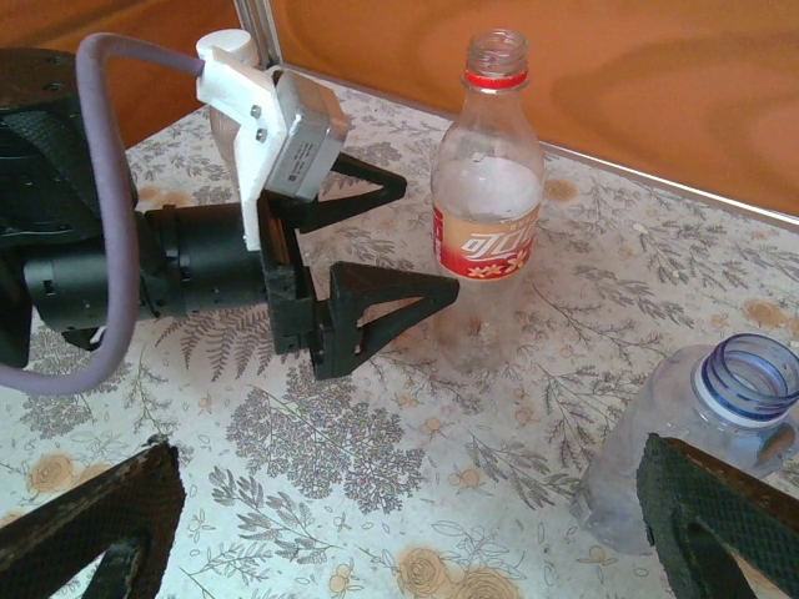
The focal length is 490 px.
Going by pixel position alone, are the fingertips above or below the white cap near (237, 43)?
below
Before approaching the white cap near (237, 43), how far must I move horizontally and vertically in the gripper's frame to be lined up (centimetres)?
left 11.7 centimetres and up 8.2 centimetres
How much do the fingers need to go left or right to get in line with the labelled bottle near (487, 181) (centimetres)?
right 4.1 centimetres
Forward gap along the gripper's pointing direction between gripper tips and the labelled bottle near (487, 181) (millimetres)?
180 millimetres
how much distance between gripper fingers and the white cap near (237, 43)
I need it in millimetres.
341 millimetres
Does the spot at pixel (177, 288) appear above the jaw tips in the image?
yes
